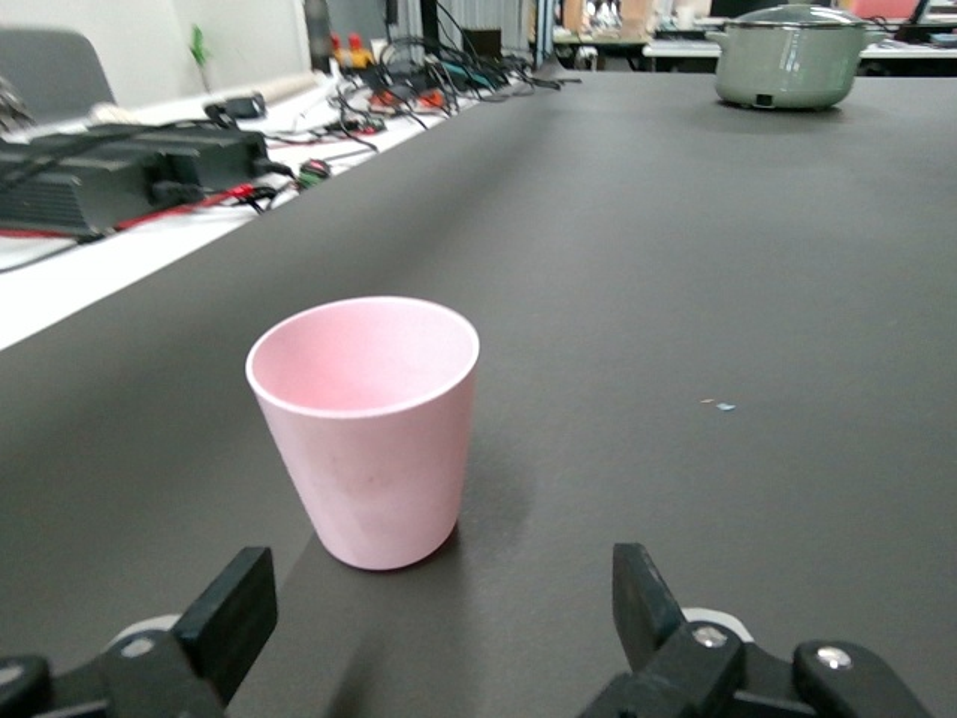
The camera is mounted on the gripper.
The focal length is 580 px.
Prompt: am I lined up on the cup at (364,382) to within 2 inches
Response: nope

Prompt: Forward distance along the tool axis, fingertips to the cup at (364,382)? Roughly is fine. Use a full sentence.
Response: Looking down the gripper's axis, the fingertips are behind the cup at (364,382) by 8 centimetres.

